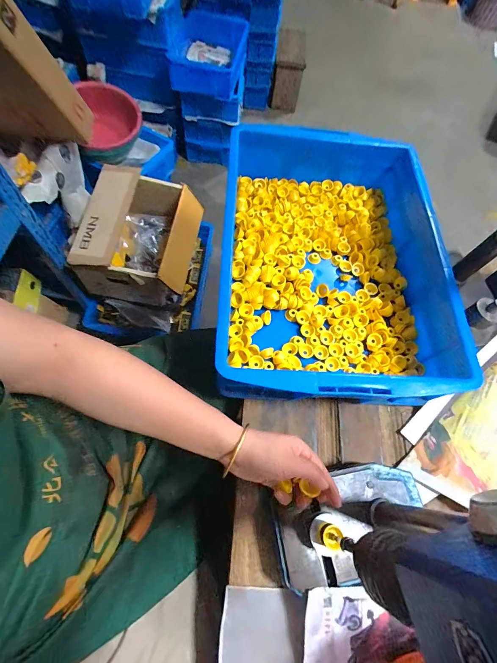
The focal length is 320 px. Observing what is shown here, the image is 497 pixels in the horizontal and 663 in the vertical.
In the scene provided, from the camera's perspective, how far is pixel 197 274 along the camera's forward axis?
44.09 inches

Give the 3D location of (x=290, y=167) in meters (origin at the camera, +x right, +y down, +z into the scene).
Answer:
(0.084, -0.329, 0.638)

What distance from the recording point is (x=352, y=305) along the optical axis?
21.96 inches

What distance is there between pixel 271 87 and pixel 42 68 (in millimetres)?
1257

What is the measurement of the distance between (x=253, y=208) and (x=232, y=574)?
1.954 ft

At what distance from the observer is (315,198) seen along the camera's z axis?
0.653 meters

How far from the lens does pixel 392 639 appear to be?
0.372 metres

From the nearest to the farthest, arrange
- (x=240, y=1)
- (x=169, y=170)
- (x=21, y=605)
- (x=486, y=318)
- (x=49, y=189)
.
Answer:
(x=21, y=605) → (x=486, y=318) → (x=49, y=189) → (x=169, y=170) → (x=240, y=1)

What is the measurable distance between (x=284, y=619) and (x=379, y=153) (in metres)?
0.760

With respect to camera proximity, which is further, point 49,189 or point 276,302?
point 49,189

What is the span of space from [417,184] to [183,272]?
2.036ft

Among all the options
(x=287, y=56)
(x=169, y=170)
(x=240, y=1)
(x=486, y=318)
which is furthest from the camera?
(x=287, y=56)

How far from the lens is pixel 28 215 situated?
26.69 inches

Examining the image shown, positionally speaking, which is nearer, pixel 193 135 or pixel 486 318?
pixel 486 318

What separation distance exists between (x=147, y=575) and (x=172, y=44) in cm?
150.4

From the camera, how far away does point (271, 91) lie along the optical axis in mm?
1537

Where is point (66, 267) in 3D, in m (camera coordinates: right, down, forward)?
(-0.469, -0.164, 0.820)

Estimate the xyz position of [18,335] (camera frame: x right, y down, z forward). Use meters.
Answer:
(-0.199, 0.004, 0.275)

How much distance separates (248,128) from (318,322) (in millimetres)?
380

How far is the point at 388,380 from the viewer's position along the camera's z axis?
0.407m

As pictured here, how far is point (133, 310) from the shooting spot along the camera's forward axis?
100.6cm

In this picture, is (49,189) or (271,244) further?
(49,189)

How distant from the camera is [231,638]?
1.253 ft
